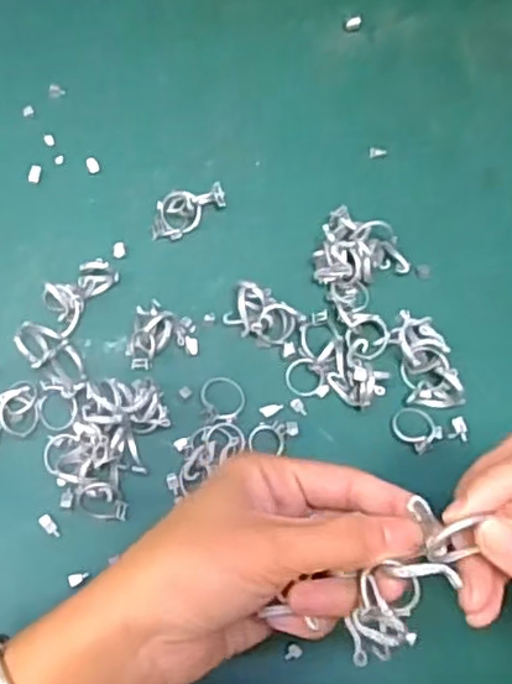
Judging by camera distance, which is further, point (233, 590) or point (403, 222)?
point (403, 222)

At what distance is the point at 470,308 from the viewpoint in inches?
16.73

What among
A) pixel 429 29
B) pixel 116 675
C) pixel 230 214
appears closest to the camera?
pixel 116 675

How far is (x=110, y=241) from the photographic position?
1.356 feet

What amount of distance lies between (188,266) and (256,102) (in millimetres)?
121

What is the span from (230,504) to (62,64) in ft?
1.04

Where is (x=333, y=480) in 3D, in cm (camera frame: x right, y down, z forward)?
(2.7, 5.2, 28.9)

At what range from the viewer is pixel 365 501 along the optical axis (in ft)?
0.94

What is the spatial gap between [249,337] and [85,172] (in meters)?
0.14

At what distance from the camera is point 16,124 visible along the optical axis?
435 millimetres

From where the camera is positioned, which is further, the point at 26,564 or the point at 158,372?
the point at 158,372

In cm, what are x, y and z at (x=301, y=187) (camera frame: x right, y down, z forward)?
(2.4, -9.0, 44.5)

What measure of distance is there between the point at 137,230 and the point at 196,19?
6.16 inches

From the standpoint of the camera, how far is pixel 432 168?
0.46m

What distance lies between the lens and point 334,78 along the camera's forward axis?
1.562 feet

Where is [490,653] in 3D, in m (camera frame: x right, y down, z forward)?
(0.103, 0.141, 0.361)

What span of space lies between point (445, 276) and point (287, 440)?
13.1 centimetres

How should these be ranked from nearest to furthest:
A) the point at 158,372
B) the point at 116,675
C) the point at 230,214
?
the point at 116,675, the point at 158,372, the point at 230,214

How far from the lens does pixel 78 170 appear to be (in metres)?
0.43

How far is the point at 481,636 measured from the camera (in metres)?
0.36

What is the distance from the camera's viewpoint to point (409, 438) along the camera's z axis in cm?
39.3

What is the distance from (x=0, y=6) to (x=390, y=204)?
0.28 meters

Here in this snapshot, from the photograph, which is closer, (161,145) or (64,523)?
(64,523)
